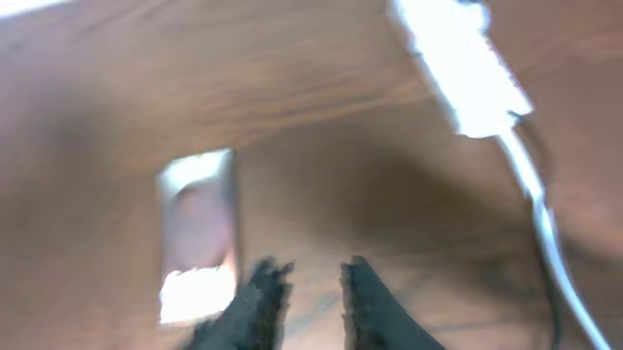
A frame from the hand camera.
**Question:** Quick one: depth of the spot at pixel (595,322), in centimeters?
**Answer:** About 25.5cm.

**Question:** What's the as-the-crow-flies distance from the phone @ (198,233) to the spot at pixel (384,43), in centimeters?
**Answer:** I get 32.2cm.

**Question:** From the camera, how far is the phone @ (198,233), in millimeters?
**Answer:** Roughly 328mm from the viewpoint.

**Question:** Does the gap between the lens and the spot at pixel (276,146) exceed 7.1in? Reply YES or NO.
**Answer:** YES

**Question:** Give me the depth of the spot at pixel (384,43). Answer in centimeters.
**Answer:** Close to 40.3cm.

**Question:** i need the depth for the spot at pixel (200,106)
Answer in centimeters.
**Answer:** Close to 39.6cm.

